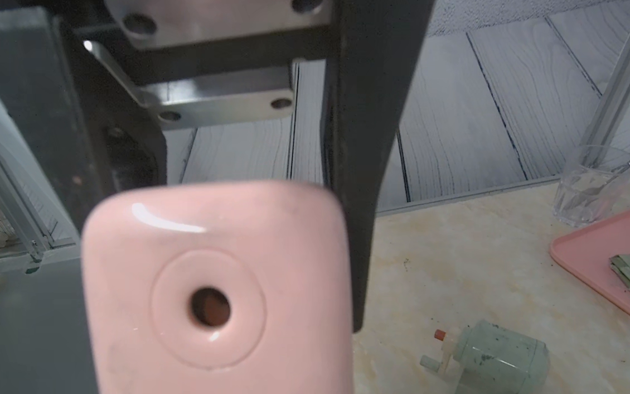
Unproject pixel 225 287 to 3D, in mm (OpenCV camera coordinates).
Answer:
(-16, 15, 62)

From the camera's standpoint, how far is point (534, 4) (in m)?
0.747

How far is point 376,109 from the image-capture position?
0.273 feet

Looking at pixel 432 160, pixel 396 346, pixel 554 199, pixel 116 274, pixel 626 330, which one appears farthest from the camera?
pixel 432 160

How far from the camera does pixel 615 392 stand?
44.3cm

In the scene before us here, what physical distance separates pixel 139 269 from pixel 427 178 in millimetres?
699

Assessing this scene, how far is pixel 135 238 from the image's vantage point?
61 millimetres

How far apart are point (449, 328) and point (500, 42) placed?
1.851 feet

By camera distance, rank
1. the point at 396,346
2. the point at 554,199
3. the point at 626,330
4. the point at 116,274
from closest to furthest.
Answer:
the point at 116,274 → the point at 396,346 → the point at 626,330 → the point at 554,199

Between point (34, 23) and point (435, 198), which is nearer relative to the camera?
point (34, 23)

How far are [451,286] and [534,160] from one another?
33.5cm

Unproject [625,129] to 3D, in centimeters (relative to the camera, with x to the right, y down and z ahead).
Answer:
(48.7, -9.0, 67.5)

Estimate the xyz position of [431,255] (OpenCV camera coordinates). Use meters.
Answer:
(0.176, 0.089, 0.586)

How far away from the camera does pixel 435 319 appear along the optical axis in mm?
492

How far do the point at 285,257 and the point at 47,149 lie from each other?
0.058 meters

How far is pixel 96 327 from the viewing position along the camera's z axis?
2.43 inches

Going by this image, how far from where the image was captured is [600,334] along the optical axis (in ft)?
1.658

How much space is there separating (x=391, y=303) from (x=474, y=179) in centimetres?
32.7

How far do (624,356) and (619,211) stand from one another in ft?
0.771

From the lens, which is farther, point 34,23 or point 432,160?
point 432,160

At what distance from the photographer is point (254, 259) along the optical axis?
2.46 inches

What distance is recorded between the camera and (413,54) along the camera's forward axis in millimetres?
79

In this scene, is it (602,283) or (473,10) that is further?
(473,10)
